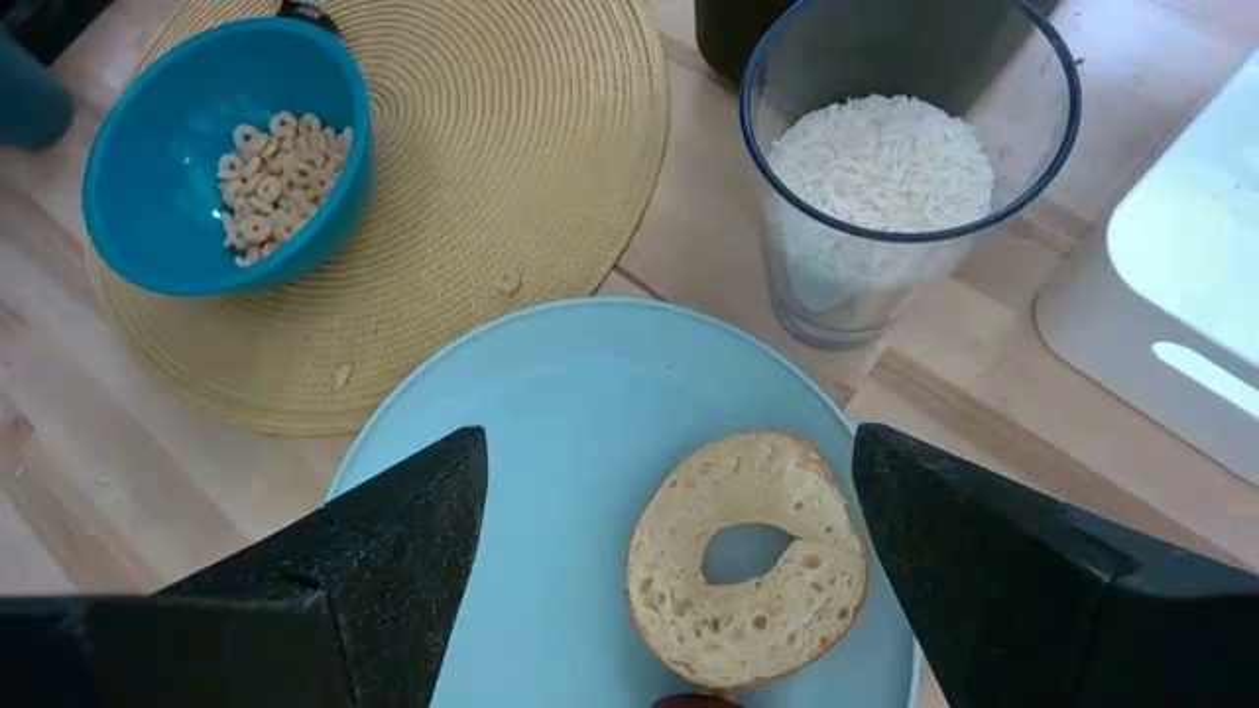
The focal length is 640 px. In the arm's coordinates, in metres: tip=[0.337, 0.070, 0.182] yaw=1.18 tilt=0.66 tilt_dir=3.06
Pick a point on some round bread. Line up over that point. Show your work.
Round bread: pixel (748, 561)
Where the gripper would land: (745, 501)
Gap right in the picture ≈ 0.000 m
Gap up in the picture ≈ -0.025 m
Picture right, in the arm's axes = (cos(yaw), sin(yaw)) = (cos(1.18), sin(1.18)) = (0.381, 0.925)
Picture up, in the arm's axes = (-sin(yaw), cos(yaw)) = (-0.925, 0.381)
Move = gap right × picture right + gap up × picture up = 0.000 × (0.381, 0.925) + (-0.025) × (-0.925, 0.381) = (0.023, -0.010) m
New position = tip + move = (0.337, 0.070) + (0.023, -0.010) = (0.360, 0.060) m
Length of the move = √(0.023² + (-0.010)²) = 0.025 m
Lined up already (within 0.02 m)? 0.025 ≥ 0.02, so no
